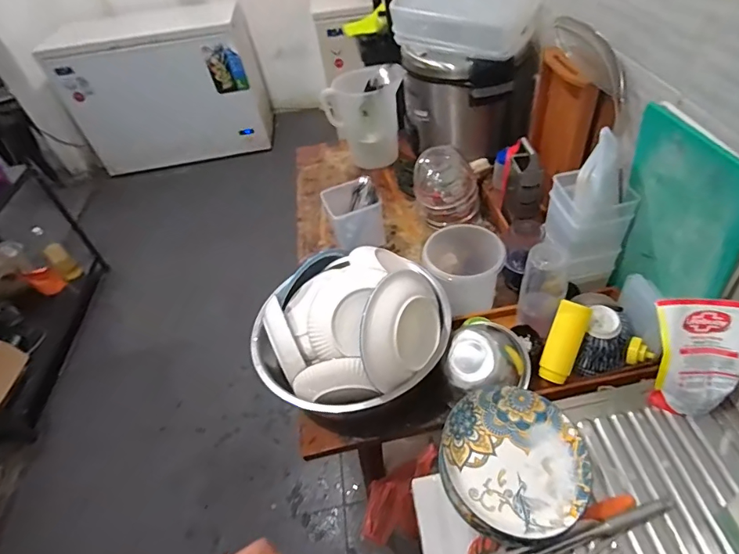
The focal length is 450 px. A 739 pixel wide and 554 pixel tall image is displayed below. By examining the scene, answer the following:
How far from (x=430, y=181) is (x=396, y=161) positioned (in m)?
0.33

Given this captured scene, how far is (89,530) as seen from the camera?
62.75 inches

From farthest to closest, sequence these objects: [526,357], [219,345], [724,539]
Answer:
1. [219,345]
2. [526,357]
3. [724,539]

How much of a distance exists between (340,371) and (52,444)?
164.7 cm

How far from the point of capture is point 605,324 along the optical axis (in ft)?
2.73

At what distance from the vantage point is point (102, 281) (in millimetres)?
2432

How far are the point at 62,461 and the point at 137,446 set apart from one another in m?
0.33

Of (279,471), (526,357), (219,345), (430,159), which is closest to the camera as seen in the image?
(526,357)

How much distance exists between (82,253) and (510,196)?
224.3 cm

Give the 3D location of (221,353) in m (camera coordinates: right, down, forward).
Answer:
(-0.623, 0.329, 2.004)

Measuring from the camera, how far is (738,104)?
61.3 cm

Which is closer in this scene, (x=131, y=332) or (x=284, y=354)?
(x=284, y=354)

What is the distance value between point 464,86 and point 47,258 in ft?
6.72

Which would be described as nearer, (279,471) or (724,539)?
(724,539)

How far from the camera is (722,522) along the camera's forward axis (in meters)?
0.62

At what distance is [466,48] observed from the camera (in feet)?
3.99

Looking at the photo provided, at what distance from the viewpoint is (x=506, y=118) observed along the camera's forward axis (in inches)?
50.23

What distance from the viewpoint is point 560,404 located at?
0.79 metres

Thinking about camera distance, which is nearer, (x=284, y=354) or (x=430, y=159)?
(x=284, y=354)

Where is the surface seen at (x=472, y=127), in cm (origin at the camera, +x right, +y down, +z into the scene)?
(31.0, -44.2, 130.2)

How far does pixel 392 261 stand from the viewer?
2.977 ft

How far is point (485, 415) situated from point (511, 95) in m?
0.94

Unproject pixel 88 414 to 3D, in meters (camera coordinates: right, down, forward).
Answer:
(-1.140, 0.565, 1.971)
